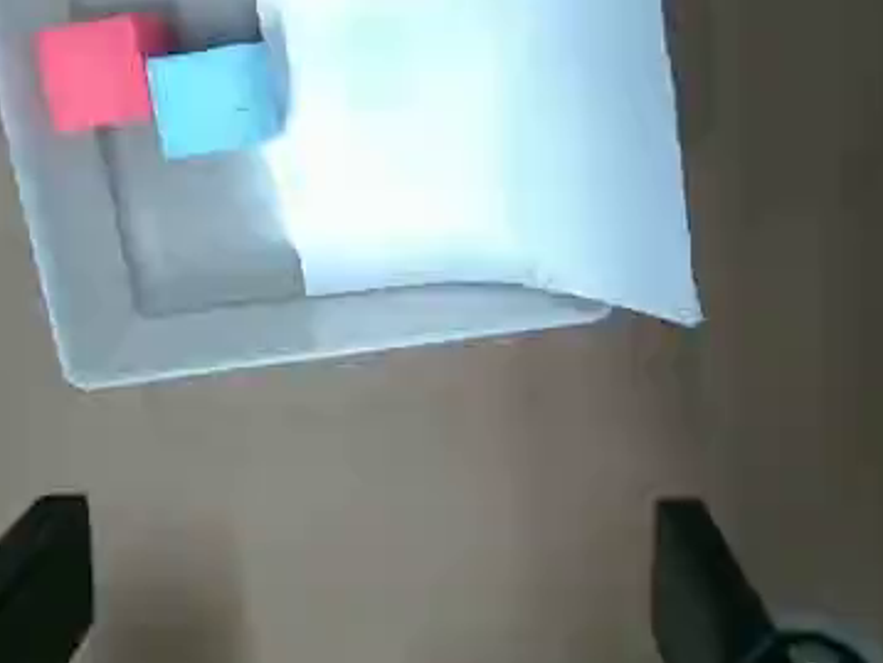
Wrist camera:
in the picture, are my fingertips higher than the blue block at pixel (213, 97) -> no
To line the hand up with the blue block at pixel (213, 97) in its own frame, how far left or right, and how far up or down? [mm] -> left by 125, then up by 61
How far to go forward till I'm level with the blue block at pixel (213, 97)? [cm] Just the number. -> 41.5
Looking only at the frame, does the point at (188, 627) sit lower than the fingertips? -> yes
